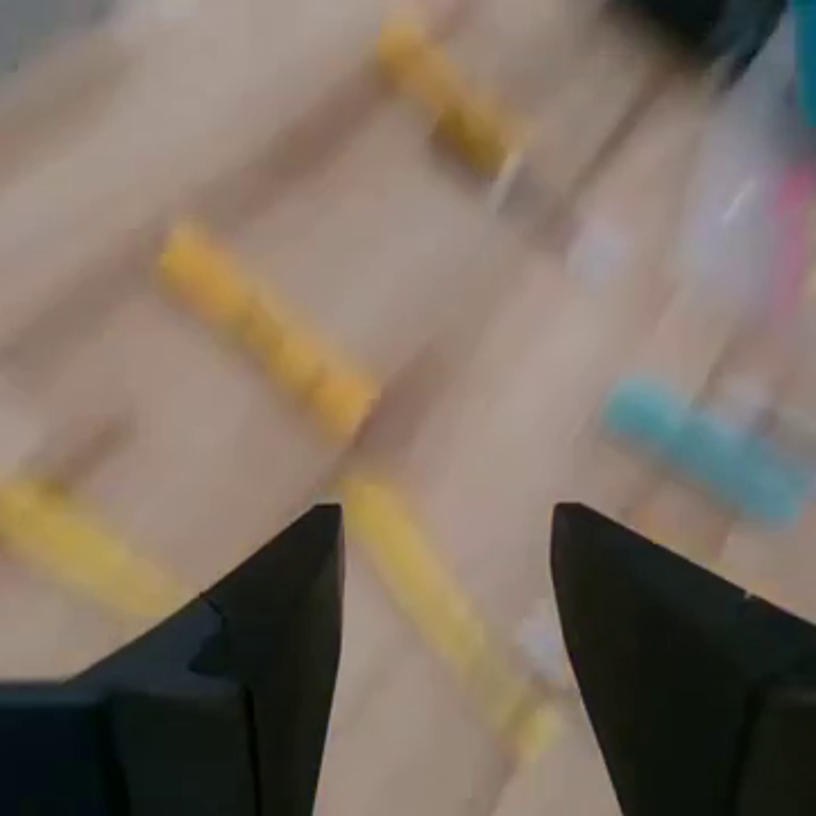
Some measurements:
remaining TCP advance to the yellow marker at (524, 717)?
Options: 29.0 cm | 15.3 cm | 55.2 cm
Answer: 15.3 cm
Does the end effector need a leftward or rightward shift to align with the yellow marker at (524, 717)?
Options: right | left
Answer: right
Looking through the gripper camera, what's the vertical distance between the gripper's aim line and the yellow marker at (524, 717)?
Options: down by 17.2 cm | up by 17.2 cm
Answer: down by 17.2 cm
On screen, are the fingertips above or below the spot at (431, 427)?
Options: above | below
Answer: below
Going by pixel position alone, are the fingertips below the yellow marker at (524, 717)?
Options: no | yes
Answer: no
